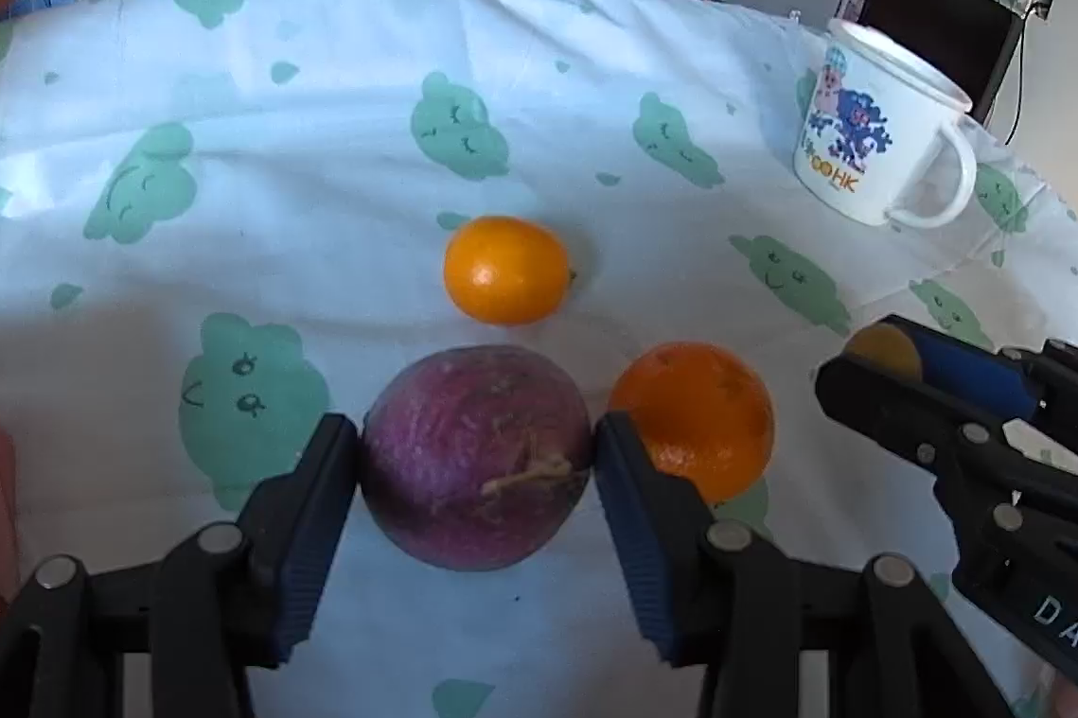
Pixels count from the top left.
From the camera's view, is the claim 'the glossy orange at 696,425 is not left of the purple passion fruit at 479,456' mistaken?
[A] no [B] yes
[A]
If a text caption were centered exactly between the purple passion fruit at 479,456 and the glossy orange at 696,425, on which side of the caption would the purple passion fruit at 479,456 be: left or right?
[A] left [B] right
[A]
